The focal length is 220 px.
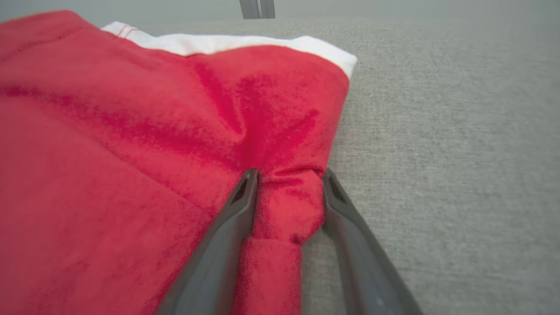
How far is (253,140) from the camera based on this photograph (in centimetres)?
10.3

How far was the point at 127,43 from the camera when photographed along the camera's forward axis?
0.427 feet

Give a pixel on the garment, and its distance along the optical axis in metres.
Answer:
[131,153], 0.098 metres

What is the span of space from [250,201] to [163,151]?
4.9 cm

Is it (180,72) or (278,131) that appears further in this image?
(180,72)

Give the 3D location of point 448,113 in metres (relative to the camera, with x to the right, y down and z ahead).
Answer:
(0.091, -0.023, 0.114)

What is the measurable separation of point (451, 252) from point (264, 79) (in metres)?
0.102

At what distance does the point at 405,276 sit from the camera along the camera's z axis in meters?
0.074

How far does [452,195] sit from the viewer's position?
0.088m

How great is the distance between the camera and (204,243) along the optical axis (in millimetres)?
70

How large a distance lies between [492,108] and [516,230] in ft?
0.229

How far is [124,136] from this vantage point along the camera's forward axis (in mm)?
100

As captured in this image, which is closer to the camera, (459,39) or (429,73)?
(429,73)

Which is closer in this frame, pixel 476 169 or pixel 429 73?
pixel 476 169

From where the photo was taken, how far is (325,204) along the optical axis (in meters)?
0.084

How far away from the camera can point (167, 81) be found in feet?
0.361

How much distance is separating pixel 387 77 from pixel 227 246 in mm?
133

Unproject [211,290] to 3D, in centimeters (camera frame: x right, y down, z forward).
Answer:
(-1.9, 3.7, 6.0)
